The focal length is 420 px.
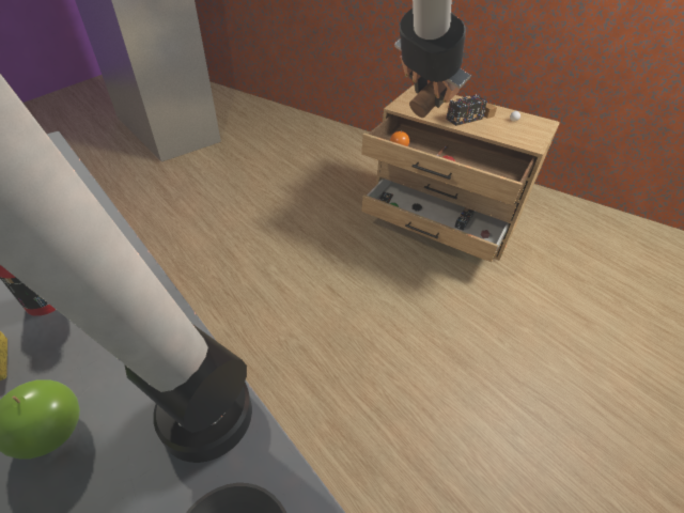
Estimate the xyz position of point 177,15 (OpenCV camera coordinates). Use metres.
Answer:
(-0.799, -1.174, 2.041)

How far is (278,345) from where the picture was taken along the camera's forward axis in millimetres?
1546

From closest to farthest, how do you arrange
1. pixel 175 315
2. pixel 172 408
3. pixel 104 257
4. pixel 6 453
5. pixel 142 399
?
pixel 104 257, pixel 175 315, pixel 172 408, pixel 6 453, pixel 142 399

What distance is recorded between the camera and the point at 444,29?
481mm

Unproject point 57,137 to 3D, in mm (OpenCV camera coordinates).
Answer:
(-627, -262, 922)

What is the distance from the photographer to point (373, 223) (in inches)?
81.40

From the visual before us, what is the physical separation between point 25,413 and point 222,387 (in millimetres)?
199

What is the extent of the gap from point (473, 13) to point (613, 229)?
1.268m

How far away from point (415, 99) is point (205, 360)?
17.93 inches

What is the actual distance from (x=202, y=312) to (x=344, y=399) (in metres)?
0.659

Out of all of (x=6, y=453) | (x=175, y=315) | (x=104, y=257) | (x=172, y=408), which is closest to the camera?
(x=104, y=257)

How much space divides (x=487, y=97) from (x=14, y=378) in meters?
2.300

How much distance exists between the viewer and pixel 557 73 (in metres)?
1.989

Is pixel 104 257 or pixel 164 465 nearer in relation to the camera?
pixel 104 257

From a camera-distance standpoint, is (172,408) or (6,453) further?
(6,453)

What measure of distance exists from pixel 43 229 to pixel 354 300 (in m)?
1.528

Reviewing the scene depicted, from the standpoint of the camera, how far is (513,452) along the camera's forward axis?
1.296 m

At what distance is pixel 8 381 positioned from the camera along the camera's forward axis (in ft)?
1.664

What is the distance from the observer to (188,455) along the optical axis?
0.431 m

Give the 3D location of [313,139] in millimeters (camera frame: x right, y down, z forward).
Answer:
(-179, -740, 2647)

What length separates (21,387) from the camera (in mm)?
430

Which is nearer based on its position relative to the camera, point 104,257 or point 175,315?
point 104,257

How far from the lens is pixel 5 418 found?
405 millimetres
